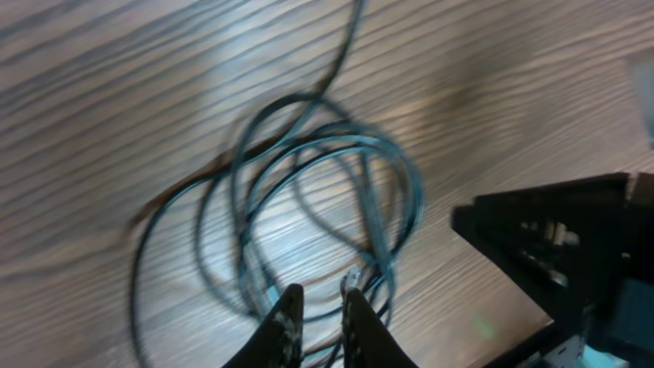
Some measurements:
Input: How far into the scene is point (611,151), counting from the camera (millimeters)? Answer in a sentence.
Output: That's 357 mm.
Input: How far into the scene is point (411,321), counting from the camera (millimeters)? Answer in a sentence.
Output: That's 330 mm.
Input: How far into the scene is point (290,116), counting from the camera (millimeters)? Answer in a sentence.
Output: That's 209 mm.
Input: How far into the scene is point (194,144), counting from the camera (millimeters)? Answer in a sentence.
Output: That's 193 mm.
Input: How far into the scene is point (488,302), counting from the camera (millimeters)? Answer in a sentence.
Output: That's 372 mm.
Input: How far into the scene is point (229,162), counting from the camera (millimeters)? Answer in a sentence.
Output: That's 204 mm.
